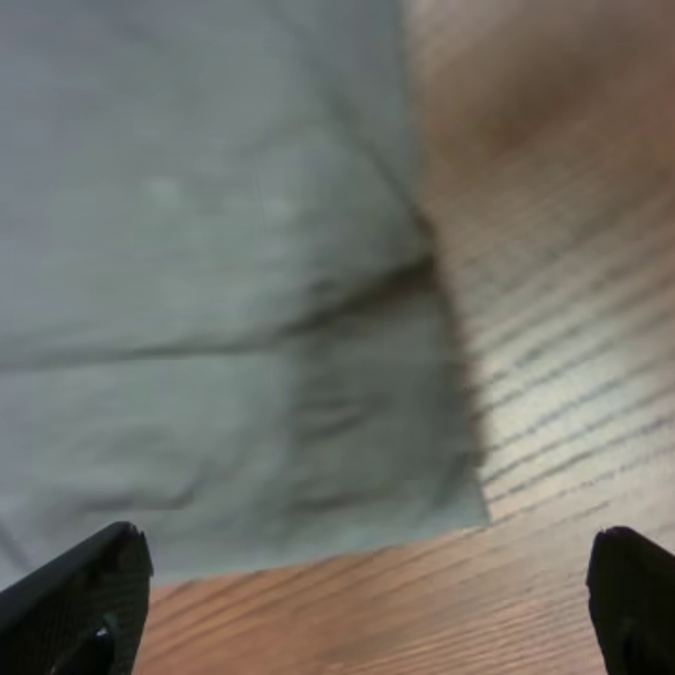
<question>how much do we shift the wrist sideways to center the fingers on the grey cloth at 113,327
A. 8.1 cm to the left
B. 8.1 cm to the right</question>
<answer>A</answer>
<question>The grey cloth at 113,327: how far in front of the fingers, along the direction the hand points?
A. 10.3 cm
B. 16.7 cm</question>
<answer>A</answer>
